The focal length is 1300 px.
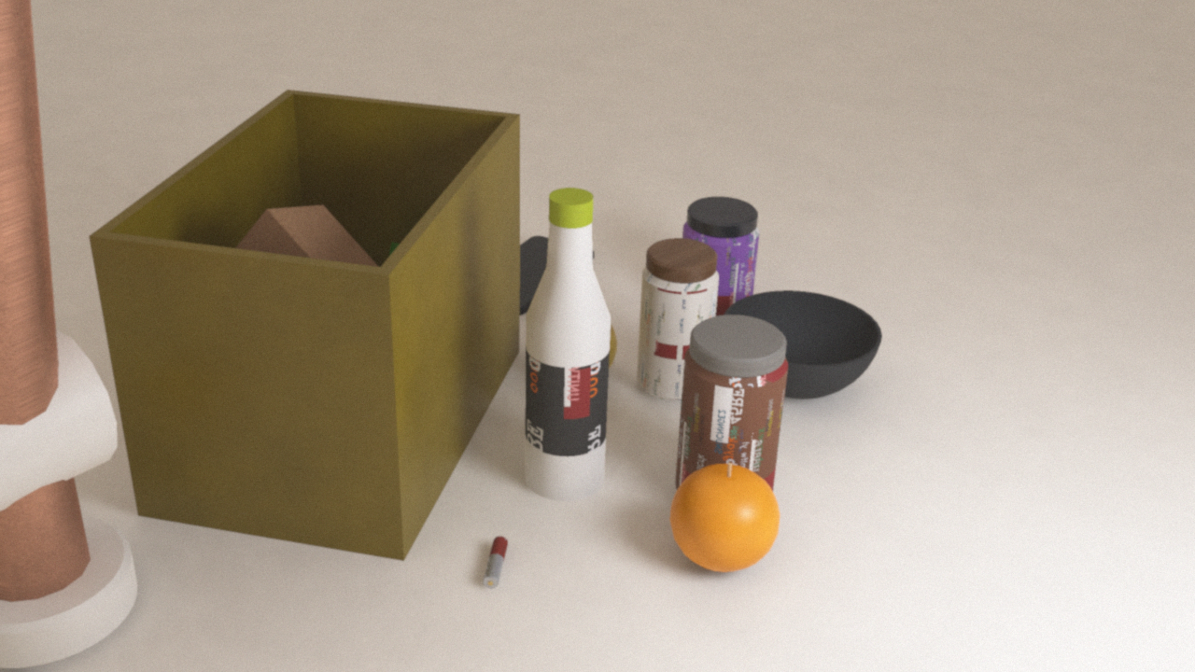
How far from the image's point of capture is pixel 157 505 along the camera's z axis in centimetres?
92.0

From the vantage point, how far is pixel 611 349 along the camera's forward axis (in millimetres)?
1085

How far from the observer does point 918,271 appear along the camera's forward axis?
1.318m

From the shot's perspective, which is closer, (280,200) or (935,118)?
(280,200)

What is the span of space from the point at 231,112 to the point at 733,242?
797 millimetres

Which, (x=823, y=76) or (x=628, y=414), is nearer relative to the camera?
(x=628, y=414)

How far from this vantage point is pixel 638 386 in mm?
1105

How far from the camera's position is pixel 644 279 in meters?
1.048

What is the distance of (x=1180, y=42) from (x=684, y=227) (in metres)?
1.285

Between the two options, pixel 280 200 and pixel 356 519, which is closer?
pixel 356 519

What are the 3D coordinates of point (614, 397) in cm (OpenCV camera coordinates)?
(1.4, 5.1, 108.9)

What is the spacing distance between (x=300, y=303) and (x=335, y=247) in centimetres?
9.4

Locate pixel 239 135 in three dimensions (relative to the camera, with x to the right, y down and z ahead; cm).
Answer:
(-27.2, -15.2, 98.6)

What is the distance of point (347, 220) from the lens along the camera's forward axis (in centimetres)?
111.5

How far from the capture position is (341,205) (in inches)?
43.68

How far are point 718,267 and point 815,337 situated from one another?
4.22 inches

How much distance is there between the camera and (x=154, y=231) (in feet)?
2.895
